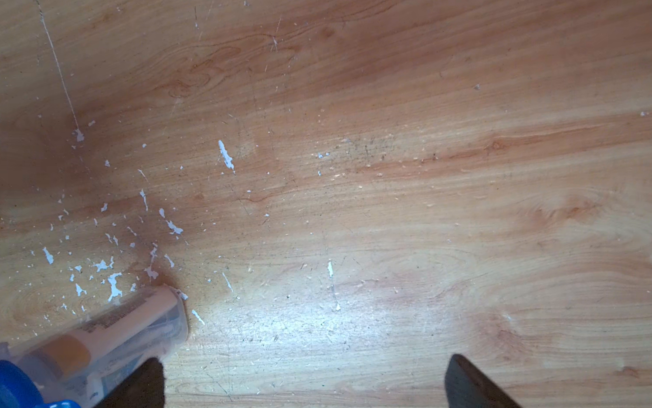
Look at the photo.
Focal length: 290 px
the point at (3, 265) depth estimate: 33.3 cm
depth reading for the point at (79, 377): 18.1 cm
distance camera to the point at (578, 193): 23.0 cm
far object the point at (455, 286) vs the point at (1, 196): the point at (1, 196)
est. distance the point at (591, 118) to the point at (1, 196): 58.9 cm
the point at (275, 297) depth estimate: 27.7 cm
